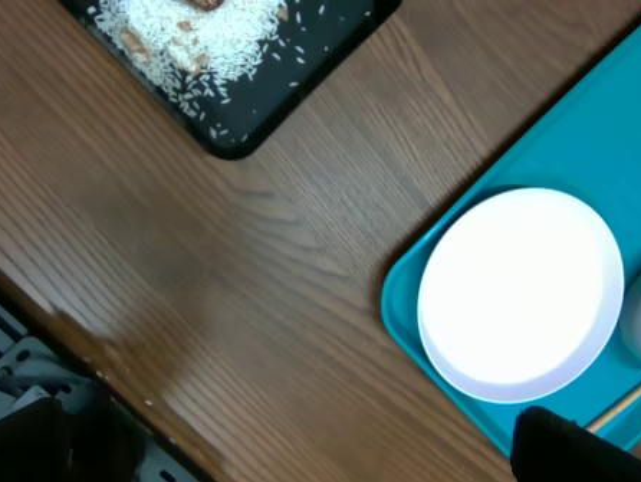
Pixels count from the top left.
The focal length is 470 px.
<question>What is the remaining forward travel for the fingers to reach the black tray @ x=268, y=95? Answer in a sentence.</question>
<answer>It's 30 centimetres.</answer>
<question>What's the depth to the teal tray @ x=634, y=146? Tell me briefly.</question>
<answer>40 centimetres, roughly.</answer>
<question>Side offset from my fingertips to the teal tray @ x=634, y=146? Tell me briefly.</question>
<answer>30 centimetres right to line up with the teal tray @ x=634, y=146.</answer>
<question>Aligning with the black tray @ x=268, y=95. Lateral correction? Vertical correction? Answer in a sentence.</question>
<answer>Move 2 centimetres left and 3 centimetres up.</answer>
